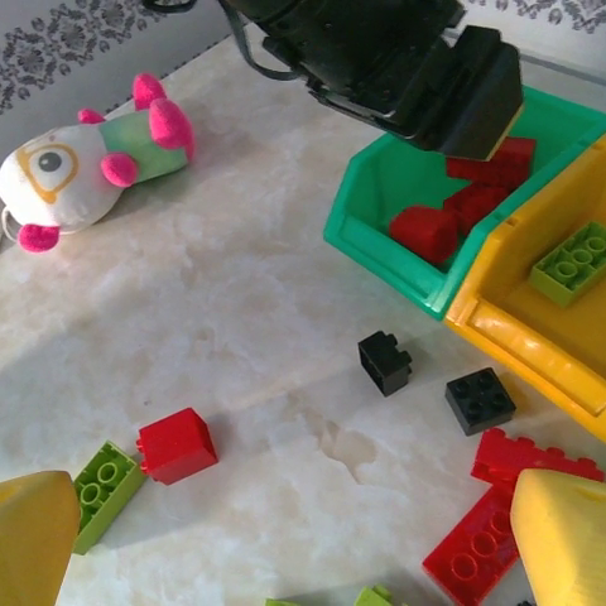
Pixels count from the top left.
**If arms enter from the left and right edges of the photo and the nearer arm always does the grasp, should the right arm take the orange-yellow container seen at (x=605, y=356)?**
Yes.

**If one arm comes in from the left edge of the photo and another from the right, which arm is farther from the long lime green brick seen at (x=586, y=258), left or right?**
Left.

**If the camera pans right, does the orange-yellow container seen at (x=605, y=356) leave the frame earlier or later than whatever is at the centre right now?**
Later.

